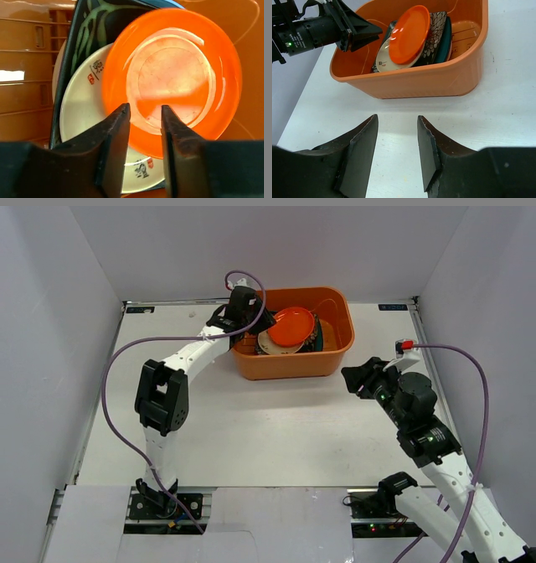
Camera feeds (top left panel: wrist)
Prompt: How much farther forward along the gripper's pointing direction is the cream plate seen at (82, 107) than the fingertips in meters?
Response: 0.019 m

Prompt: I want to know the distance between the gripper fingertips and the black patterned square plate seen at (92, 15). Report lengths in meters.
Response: 0.093 m

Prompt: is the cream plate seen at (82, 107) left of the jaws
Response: Yep

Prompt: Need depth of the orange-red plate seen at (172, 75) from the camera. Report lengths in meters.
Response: 0.193 m

